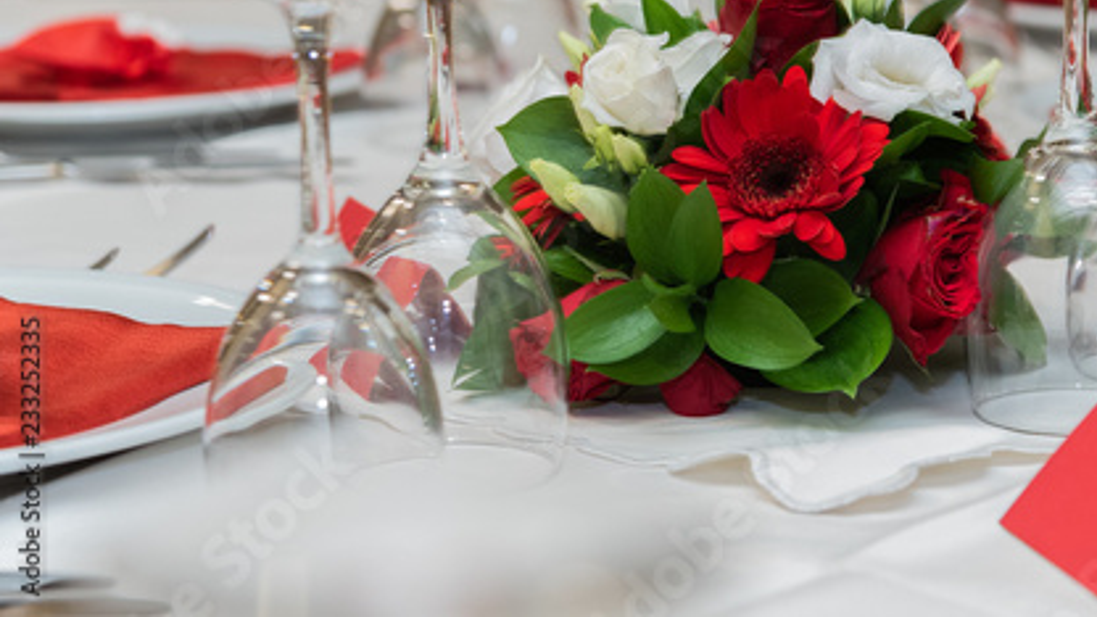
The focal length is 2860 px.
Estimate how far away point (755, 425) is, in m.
1.122
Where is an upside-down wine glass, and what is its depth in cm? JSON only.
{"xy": [468, 228], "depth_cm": 106.8}
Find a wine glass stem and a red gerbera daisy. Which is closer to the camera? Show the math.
Wine glass stem: pixel (315, 130), depth: about 96.8 cm
Red gerbera daisy: pixel (779, 167), depth: about 113.3 cm
Comparison: 96.8 < 113.3
Answer: wine glass stem
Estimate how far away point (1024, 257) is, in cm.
111.2
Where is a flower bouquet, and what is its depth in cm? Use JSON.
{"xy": [752, 183], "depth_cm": 113.0}
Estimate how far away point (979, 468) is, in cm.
109.6
